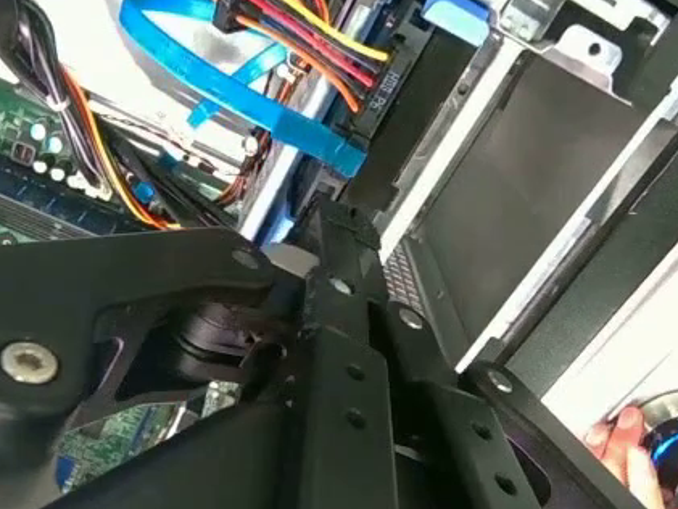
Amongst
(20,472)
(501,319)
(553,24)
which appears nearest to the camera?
(20,472)

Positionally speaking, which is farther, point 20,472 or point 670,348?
point 670,348

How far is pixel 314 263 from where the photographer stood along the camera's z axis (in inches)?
5.21

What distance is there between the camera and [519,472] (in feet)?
0.301

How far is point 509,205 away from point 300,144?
12.6cm

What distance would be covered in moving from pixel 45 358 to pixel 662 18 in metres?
0.158

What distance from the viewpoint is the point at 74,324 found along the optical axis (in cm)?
7.8

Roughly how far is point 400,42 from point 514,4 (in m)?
0.030

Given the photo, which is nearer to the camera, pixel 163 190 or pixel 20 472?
pixel 20 472

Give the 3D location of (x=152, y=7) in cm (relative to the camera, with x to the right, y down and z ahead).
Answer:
(-5.6, -7.4, 19.0)

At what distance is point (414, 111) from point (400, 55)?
0.020 metres

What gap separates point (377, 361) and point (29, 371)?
0.168 ft

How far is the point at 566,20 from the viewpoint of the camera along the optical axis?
168mm

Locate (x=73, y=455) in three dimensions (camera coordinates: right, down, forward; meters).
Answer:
(-0.179, 0.135, 0.413)

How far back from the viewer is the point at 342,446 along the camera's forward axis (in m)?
0.077

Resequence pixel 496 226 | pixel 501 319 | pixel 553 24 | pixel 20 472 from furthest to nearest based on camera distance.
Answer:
pixel 496 226 > pixel 501 319 > pixel 553 24 > pixel 20 472

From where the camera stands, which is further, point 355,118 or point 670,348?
point 670,348

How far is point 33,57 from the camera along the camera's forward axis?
238mm

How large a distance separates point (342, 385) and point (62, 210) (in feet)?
0.883

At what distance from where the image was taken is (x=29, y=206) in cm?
30.7

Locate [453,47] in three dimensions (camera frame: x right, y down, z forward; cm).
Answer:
(3.0, -5.5, 17.3)

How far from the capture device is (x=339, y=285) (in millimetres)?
127

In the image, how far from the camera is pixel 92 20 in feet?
1.012
